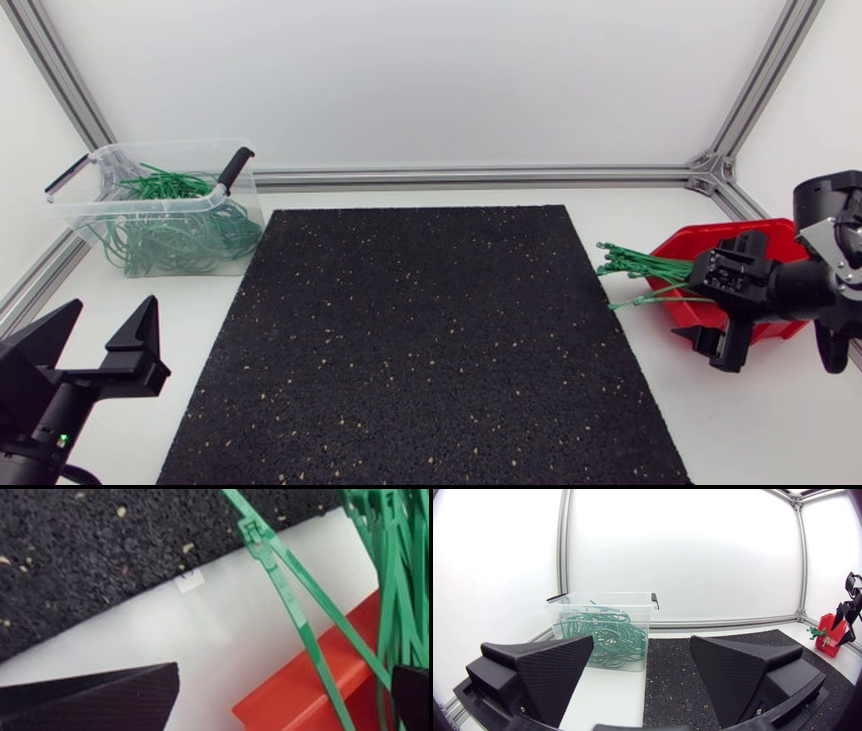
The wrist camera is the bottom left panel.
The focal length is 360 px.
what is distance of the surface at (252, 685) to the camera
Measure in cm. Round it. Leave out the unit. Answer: 19
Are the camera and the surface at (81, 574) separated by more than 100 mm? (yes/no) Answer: Yes
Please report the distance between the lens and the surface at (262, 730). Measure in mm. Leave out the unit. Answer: 127
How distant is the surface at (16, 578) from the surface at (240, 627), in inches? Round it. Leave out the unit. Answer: 5
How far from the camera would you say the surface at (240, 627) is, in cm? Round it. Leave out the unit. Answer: 19
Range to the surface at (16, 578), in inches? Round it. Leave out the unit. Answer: 6
